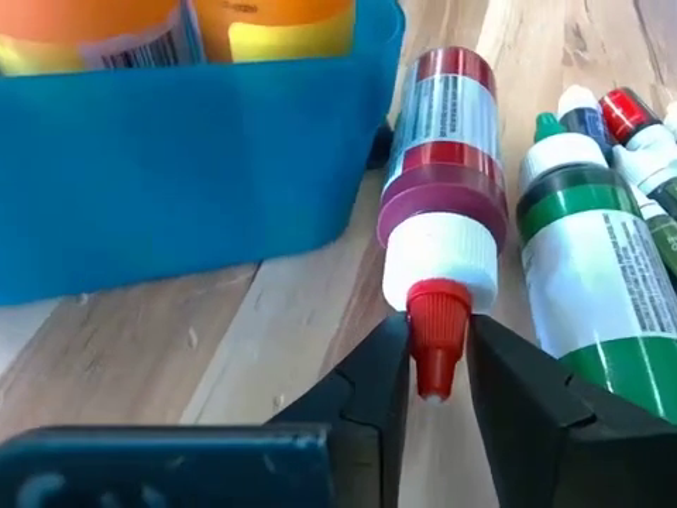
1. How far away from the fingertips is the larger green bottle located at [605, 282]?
1.7 inches.
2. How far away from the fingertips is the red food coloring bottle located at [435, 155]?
1.8 inches.
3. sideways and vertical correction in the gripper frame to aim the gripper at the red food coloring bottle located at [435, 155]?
0.1 inches left / 1.6 inches up.
